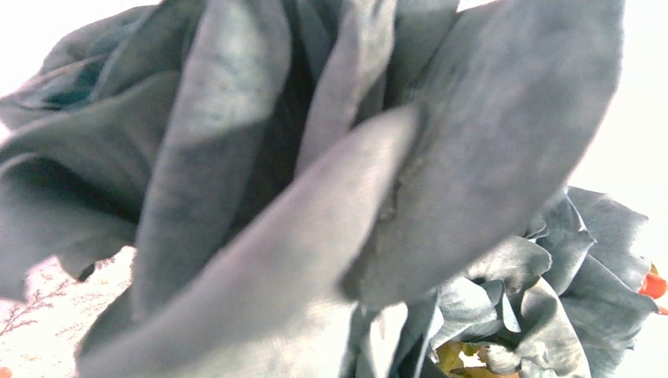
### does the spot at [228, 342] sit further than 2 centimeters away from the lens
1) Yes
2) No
1)

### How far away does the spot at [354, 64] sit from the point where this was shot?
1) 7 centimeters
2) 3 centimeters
1)

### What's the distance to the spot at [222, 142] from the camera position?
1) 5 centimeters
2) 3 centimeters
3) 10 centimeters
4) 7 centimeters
4)

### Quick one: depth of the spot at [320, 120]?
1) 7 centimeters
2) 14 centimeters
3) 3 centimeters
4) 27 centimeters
1)

